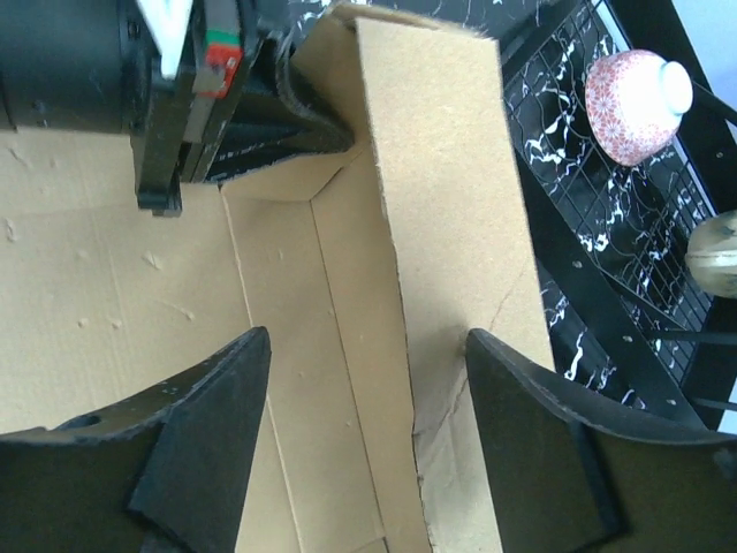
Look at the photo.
**For this image, determine the depth of the spot at pixel (60, 150). I need it in inches. Just the number.**
9.5

**Quick one: depth of the spot at pixel (491, 27) (inches)? Just the number.**
16.5

**Identify the one closer to the camera: the spot at pixel (462, 101) or the spot at pixel (30, 426).**
spot at pixel (462, 101)

**What's the straight distance from the spot at pixel (529, 75) over to the spot at pixel (60, 150) (inches)? Just the number.**
15.8

**Estimate the camera's range to the spot at pixel (508, 470). I need it in inches. Just the number.**
4.2

**Is distance camera to the spot at pixel (58, 202) smaller than 6 in? (Y/N)**
N

**distance from camera to the spot at pixel (529, 75) (inches)? Just the number.**
17.4

